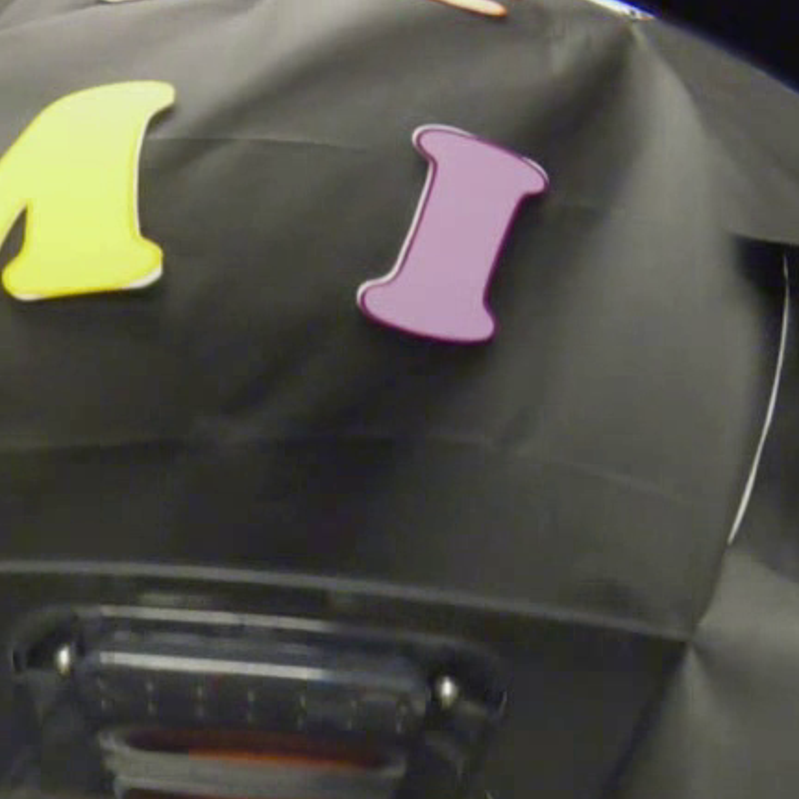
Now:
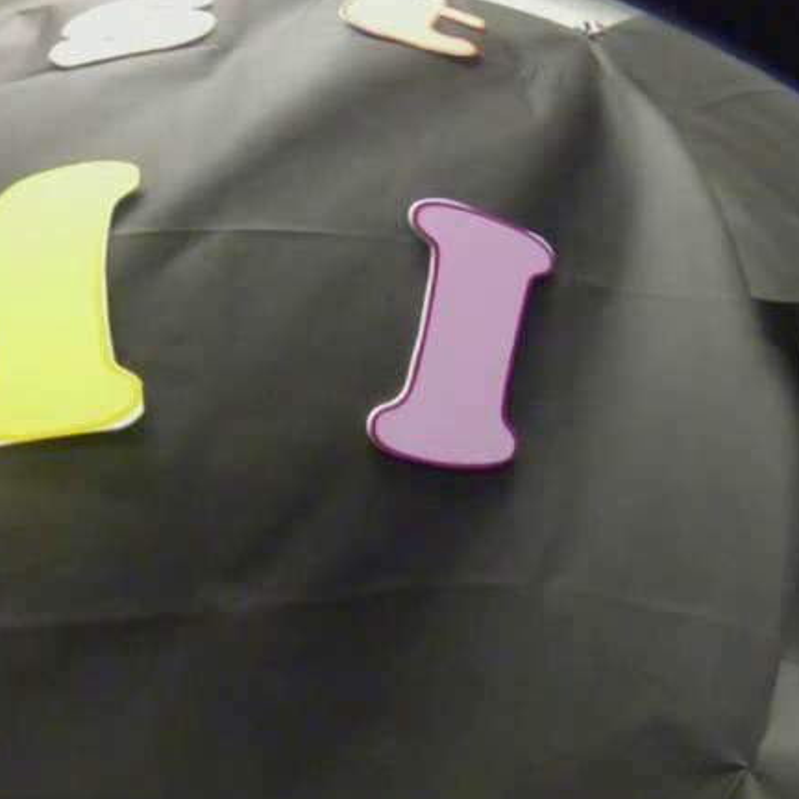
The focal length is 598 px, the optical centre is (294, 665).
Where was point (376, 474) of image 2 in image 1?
[363, 340]
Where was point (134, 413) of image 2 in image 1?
[153, 275]
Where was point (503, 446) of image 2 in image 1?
[483, 327]
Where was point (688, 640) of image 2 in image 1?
[637, 513]
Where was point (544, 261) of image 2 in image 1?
[538, 183]
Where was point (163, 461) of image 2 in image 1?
[173, 317]
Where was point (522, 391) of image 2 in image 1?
[505, 285]
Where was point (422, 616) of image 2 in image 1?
[394, 464]
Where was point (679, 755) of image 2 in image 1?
[622, 618]
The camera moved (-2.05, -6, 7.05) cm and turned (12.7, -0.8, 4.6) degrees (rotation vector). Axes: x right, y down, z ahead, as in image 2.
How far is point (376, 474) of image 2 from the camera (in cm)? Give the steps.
In image 1: (363, 340)
Lens distortion: too large to triangulate
Depth ≈ 46.5 cm
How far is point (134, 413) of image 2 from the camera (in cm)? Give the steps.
In image 1: (153, 275)
Lens distortion: too large to triangulate
Depth ≈ 41.1 cm
